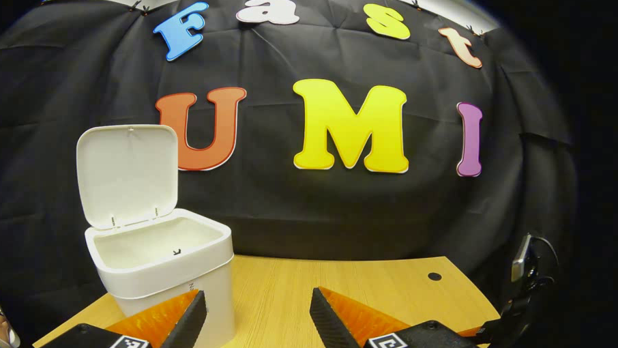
- How much distance separates the camera from the white garbage bin at pixel (x=165, y=268) in centimeters?
- 17.6 cm
- Depth estimate for point (x=346, y=278), please. Give it in centimeters.
- 57.2 cm
- Depth to point (x=261, y=338), please. Give it in centimeters.
- 31.6 cm
- Distance from camera to point (x=281, y=149): does it exceed 30 cm? Return a boolean.
- true
- Point (x=82, y=186) is it farther from camera than point (x=349, y=96)? Return a boolean.
- false
- What's the distance to point (x=428, y=181) from the camera position in centimeters?
- 63.0 cm
- how far is point (x=82, y=186) from the white garbage bin at pixel (x=165, y=268) in real life
Give it in centimeters.
- 21.5 cm
